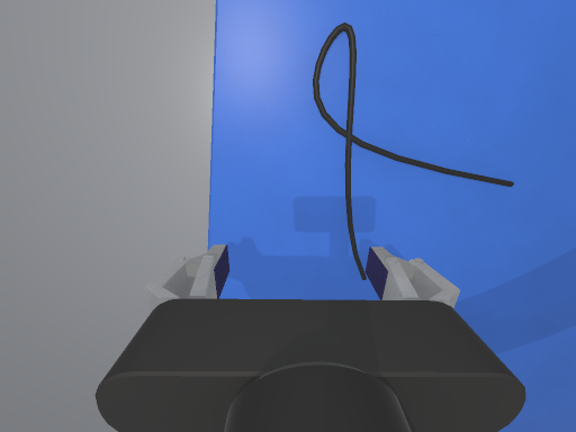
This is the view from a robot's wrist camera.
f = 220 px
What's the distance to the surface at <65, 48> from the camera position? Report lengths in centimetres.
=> Approx. 73.4 centimetres.
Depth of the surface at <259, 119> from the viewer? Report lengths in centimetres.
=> Approx. 17.3 centimetres.
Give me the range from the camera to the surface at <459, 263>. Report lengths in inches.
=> Approx. 8.6 inches.
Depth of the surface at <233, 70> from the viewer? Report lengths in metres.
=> Approx. 0.162 metres.
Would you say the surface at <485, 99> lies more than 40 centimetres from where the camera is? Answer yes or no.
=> No.
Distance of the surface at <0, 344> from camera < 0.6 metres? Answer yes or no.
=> No.
